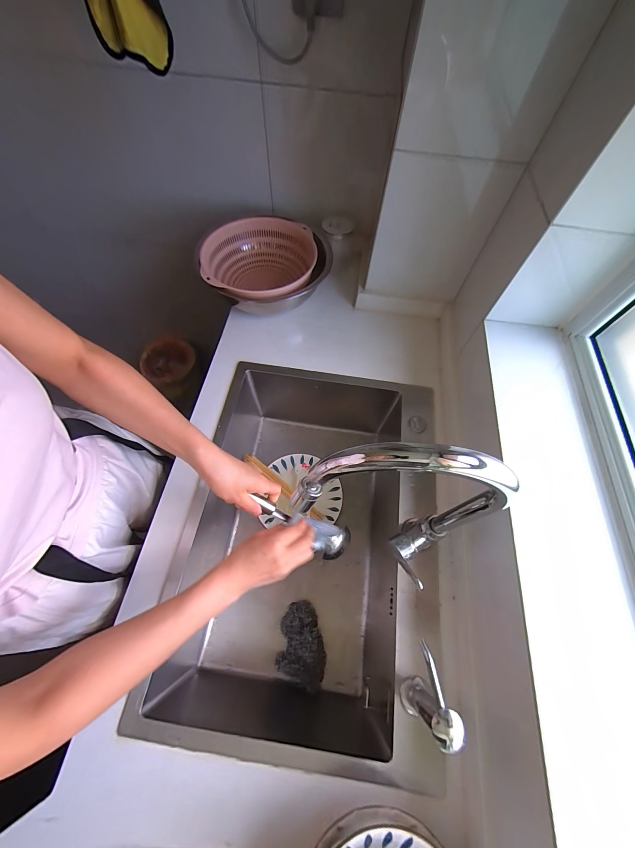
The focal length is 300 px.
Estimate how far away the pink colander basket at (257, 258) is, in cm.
76.0
